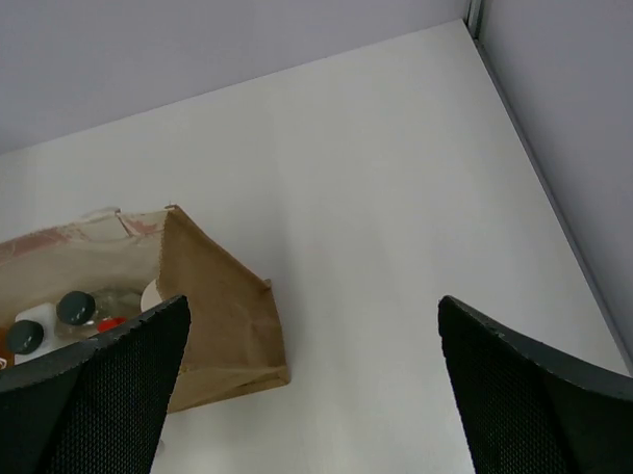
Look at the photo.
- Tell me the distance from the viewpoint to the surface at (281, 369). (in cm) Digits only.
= 50.1
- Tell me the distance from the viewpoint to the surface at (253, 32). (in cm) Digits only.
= 65.4
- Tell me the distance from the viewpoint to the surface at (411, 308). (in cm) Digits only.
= 52.9
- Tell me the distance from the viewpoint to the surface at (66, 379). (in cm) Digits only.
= 7.8
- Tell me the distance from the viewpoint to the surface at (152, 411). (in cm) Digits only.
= 11.6
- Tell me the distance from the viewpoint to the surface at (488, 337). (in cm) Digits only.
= 10.5
